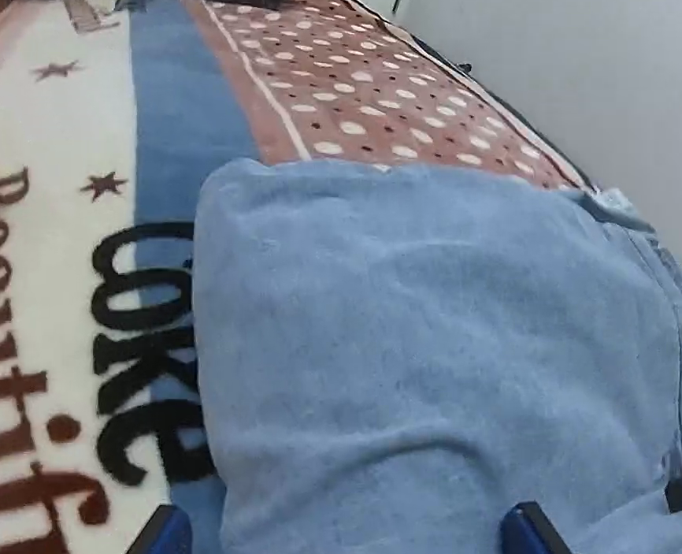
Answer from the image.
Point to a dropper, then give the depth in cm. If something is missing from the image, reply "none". none
